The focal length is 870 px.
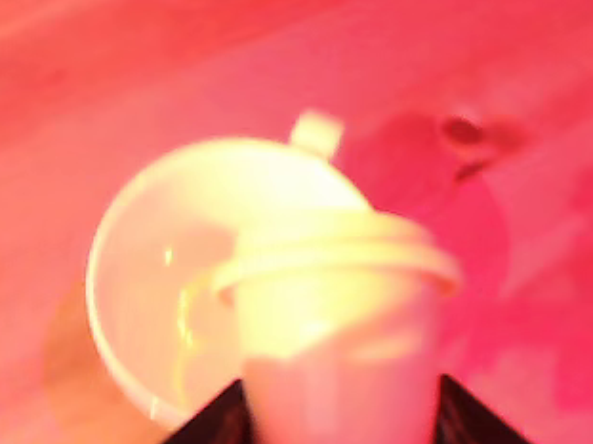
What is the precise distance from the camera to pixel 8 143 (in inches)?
13.00

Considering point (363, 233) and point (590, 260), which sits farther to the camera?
point (590, 260)

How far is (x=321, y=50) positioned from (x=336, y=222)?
0.25 m

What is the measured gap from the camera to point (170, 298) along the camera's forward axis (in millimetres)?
264

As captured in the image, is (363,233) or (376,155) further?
(376,155)

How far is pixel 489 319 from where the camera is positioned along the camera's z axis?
1.028 feet

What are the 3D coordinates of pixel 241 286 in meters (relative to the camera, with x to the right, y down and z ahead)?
(-0.007, 0.009, 0.117)

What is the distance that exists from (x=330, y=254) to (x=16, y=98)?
0.26 m

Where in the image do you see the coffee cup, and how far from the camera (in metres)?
[168,290], 0.264 metres

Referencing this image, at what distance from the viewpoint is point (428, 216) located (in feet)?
1.08

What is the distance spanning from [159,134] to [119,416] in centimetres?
10.9

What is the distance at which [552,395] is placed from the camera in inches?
11.95

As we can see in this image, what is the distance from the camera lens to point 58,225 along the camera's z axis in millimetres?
318

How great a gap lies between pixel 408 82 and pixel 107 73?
0.12m

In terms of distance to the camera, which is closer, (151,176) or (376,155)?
(151,176)

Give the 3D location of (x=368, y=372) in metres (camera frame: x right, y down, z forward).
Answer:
(0.009, 0.019, 0.108)

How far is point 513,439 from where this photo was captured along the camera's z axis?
0.11 m

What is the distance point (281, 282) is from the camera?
0.11m
